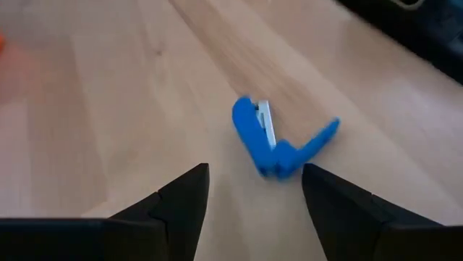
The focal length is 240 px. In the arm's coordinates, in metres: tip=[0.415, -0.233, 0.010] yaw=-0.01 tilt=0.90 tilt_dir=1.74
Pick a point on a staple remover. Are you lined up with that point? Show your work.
Staple remover: at (273, 139)
Spot straight below the gripper: (260, 185)
Offset right in the image ~ 0.009 m
Offset up in the image ~ 0.022 m
Image right, in the arm's axes = (cos(yaw), sin(yaw)) = (cos(-0.01), sin(-0.01)) = (1.000, -0.010)
Image up, in the arm's axes = (-sin(yaw), cos(yaw)) = (0.010, 1.000)
Move = offset right * image right + offset up * image up = 0.009 * (1.000, -0.010) + 0.022 * (0.010, 1.000) = (0.009, 0.022) m
Goal = tip + move = (0.415, -0.233) + (0.009, 0.022) = (0.424, -0.211) m
Length of the move = sqrt(0.009**2 + 0.022**2) = 0.024 m
Lined up (within 0.02 m)? 0.024 >= 0.02, so no
